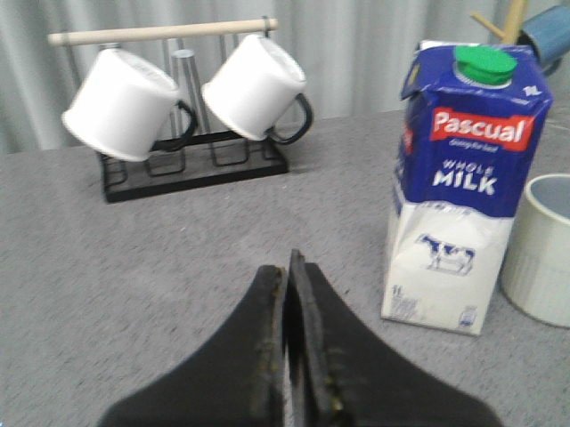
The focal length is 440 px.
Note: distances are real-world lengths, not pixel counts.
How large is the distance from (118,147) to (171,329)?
0.680ft

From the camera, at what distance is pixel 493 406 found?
289 mm

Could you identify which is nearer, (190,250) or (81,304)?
(81,304)

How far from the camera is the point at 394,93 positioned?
0.780 metres

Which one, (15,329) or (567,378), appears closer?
(567,378)

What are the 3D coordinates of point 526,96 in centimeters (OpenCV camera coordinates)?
(13.4, -5.4, 24.6)

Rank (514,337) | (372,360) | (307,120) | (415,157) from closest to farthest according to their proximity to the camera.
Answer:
1. (372,360)
2. (415,157)
3. (514,337)
4. (307,120)

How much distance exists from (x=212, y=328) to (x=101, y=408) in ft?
0.300

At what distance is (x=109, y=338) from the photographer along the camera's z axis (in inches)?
13.47

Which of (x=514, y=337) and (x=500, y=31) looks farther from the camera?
(x=500, y=31)

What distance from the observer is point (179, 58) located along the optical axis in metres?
0.553

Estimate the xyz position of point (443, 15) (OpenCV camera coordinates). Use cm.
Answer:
(26.0, -29.5, 72.7)

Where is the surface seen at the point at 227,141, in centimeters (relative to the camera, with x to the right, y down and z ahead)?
(-8.6, -7.7, 64.8)

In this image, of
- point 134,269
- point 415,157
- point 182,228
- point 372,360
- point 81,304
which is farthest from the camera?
point 182,228

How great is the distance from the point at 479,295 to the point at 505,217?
0.068 m

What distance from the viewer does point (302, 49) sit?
27.96 inches

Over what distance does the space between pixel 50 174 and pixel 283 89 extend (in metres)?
0.334

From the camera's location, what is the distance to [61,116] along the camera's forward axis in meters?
0.643

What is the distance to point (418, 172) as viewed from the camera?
281 mm

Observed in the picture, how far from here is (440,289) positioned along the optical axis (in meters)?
0.320

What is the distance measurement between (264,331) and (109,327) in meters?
0.313

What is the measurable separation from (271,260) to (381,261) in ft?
0.346

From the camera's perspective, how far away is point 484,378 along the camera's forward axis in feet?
1.006
